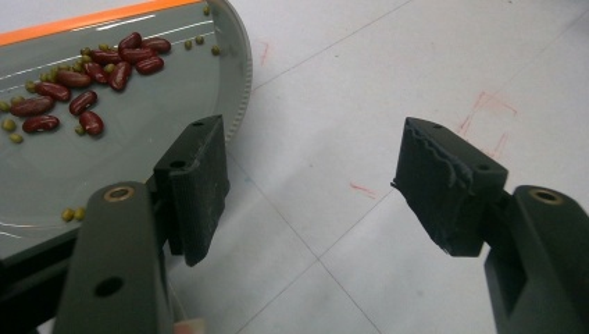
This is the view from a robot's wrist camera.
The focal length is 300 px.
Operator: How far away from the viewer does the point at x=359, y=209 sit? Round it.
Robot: 6 in
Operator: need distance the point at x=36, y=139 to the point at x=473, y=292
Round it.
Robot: 8 in
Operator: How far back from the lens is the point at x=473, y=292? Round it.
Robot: 5 in
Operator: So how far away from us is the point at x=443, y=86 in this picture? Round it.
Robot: 7 in
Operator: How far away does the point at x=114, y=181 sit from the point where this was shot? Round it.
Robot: 5 in
